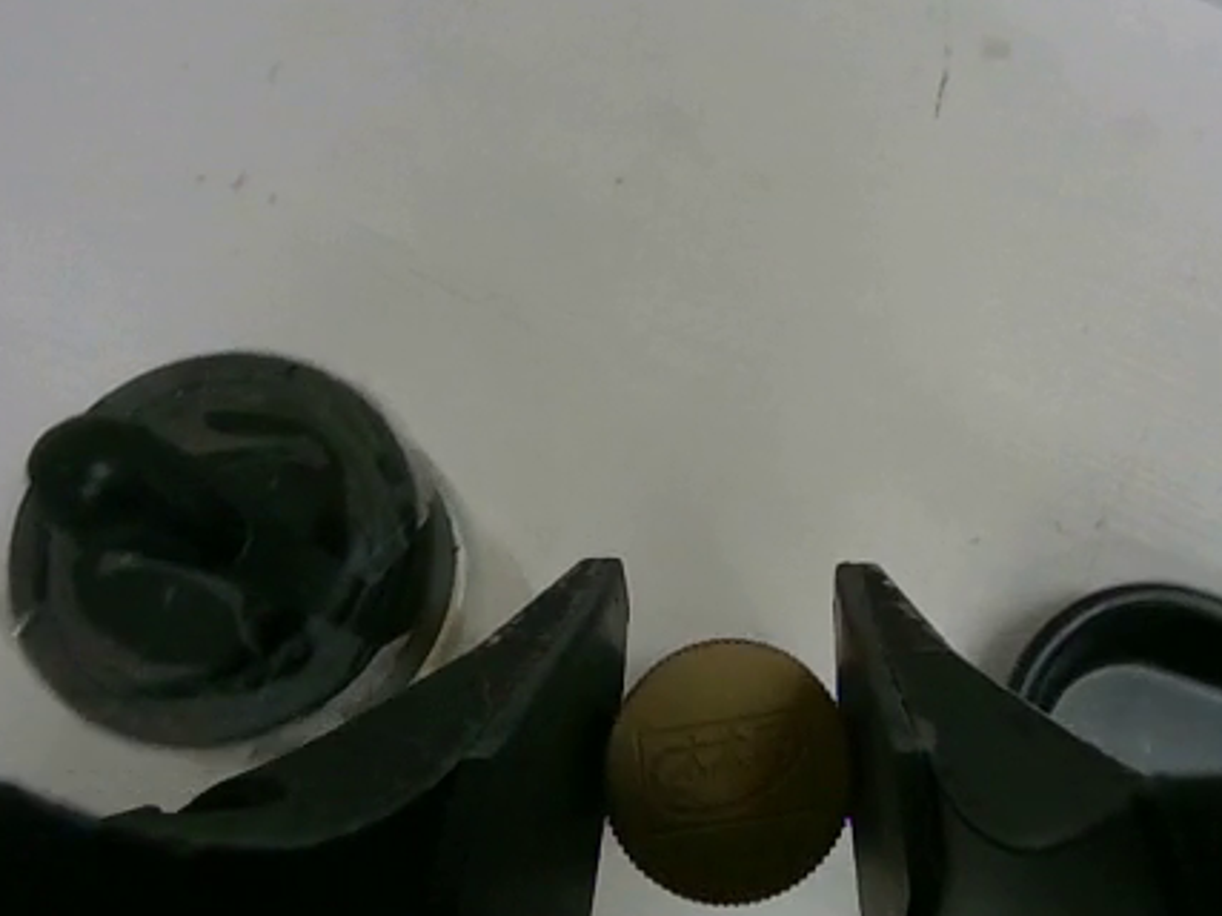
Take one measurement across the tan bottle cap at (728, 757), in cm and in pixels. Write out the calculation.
True span ≈ 2.8 cm
Edge pixels: (728, 642), (728, 903)
Apparent span = 903 - 642 = 261 px
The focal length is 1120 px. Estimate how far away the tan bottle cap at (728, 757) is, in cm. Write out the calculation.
Depth = focal length * true span / apparent span = 1120 * 2.8 / 261 = 12.0 cm
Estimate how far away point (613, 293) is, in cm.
30.2
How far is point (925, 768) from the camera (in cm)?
8.0
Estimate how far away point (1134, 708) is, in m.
0.28
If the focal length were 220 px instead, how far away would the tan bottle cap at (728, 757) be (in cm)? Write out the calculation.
Depth = focal length * true span / apparent span = 220 * 2.8 / 261 = 2.4 cm
